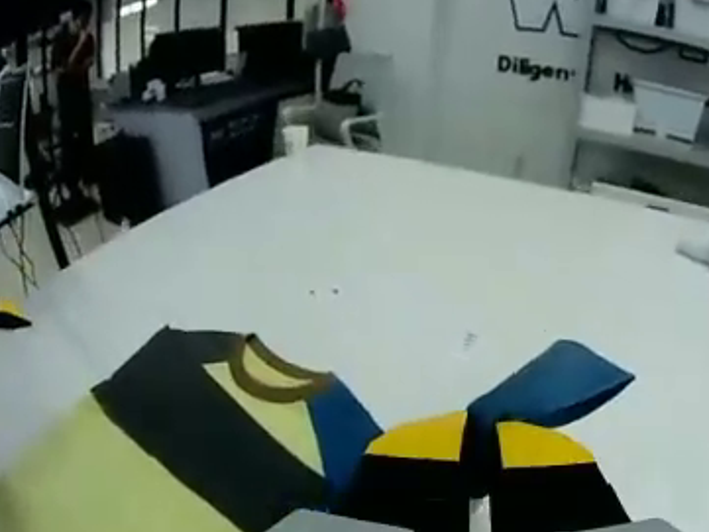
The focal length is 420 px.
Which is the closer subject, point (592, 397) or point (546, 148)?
point (592, 397)

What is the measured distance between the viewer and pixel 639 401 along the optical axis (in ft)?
1.182

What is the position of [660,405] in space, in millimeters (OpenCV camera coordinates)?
(321, 167, 347)

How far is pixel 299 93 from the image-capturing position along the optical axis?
255.4 centimetres

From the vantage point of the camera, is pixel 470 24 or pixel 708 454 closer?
pixel 708 454

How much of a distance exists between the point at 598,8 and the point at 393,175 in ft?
4.999

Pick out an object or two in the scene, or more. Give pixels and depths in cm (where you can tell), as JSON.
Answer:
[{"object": "garment", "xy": [118, 501]}, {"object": "blue sleeve", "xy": [554, 375], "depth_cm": 12.8}]

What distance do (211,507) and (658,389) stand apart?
19.01 inches

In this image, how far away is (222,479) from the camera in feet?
1.109

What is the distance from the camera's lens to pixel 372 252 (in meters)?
0.674

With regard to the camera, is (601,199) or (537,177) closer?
(601,199)

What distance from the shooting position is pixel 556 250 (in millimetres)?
646

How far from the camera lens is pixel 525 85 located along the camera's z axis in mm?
2203

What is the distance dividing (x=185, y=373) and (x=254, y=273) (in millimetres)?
219

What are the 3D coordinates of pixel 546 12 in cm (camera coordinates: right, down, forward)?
(105.3, -150.9, 192.6)

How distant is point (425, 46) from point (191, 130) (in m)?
1.442

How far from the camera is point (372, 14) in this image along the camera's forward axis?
7.440 ft

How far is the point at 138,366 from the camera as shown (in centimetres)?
45.7
